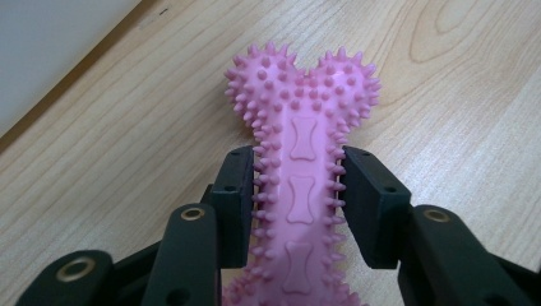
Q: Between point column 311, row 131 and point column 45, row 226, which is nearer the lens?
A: Point column 311, row 131.
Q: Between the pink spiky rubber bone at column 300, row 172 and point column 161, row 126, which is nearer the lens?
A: The pink spiky rubber bone at column 300, row 172.
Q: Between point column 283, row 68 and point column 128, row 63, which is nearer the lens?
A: Point column 283, row 68.
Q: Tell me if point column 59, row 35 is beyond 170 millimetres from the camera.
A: No.
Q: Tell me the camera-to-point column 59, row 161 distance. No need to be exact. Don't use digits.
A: One hundred twenty millimetres.
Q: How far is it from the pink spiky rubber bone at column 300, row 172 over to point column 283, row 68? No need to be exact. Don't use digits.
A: Thirty-three millimetres.
